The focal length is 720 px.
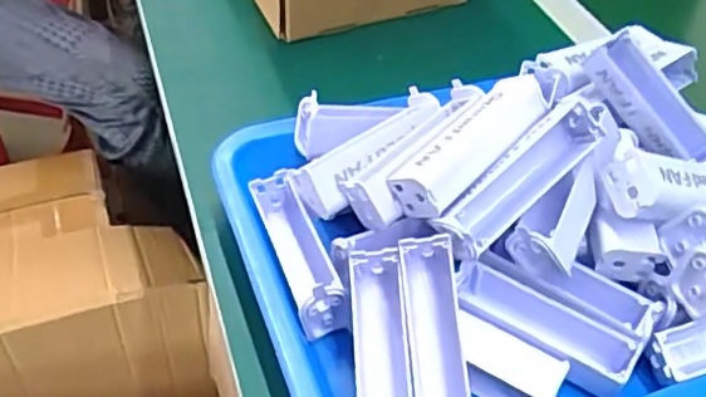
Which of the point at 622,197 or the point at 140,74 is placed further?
the point at 140,74

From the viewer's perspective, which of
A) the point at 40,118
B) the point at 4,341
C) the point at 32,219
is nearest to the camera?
the point at 4,341

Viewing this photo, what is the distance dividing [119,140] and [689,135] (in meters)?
0.829

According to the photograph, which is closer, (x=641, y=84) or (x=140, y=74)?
(x=641, y=84)

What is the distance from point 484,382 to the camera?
363mm

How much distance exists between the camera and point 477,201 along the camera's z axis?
0.383 meters

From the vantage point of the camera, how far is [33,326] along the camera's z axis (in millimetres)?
777

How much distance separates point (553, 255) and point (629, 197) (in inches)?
2.05

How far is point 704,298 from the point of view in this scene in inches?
14.32

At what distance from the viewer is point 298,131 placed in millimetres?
465

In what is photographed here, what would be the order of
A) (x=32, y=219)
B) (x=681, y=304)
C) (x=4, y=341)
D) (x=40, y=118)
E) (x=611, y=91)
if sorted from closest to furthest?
(x=681, y=304) → (x=611, y=91) → (x=4, y=341) → (x=32, y=219) → (x=40, y=118)

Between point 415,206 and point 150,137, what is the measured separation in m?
0.740

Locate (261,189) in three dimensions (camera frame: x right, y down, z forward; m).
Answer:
(-0.055, -0.006, 0.436)

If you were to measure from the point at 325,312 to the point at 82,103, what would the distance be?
0.763 metres

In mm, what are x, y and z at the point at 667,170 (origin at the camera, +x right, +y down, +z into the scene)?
(169, -15, 387)

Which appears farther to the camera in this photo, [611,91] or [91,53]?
[91,53]

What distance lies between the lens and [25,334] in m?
0.780

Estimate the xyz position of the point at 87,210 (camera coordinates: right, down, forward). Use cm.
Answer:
(-36.1, 1.6, 98.2)

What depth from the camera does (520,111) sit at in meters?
0.404

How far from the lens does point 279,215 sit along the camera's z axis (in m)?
0.456

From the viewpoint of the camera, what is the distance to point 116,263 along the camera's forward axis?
2.807 ft

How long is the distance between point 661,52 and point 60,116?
129.6 centimetres

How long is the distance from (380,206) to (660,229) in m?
0.156
